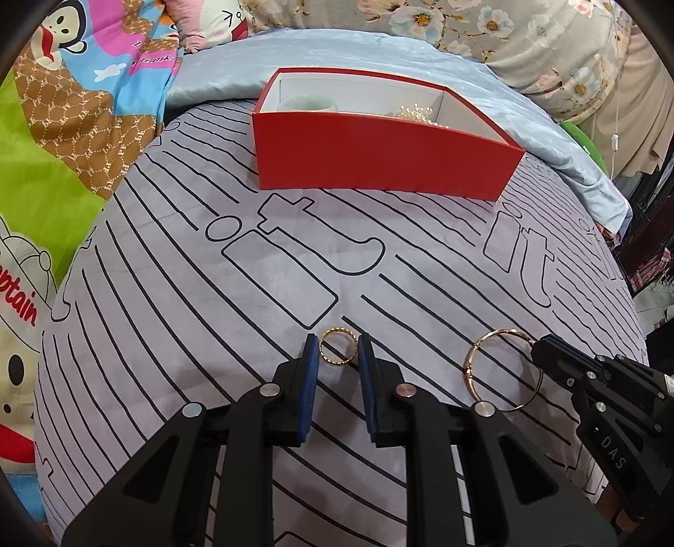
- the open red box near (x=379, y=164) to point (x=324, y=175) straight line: 0.04 metres
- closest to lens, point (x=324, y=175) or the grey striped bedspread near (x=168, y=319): the grey striped bedspread near (x=168, y=319)
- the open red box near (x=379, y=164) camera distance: 0.18 metres
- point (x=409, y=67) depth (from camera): 0.43 metres
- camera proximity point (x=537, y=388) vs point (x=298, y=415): point (x=298, y=415)
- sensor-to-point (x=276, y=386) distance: 0.08 metres
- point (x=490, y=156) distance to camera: 0.18 metres
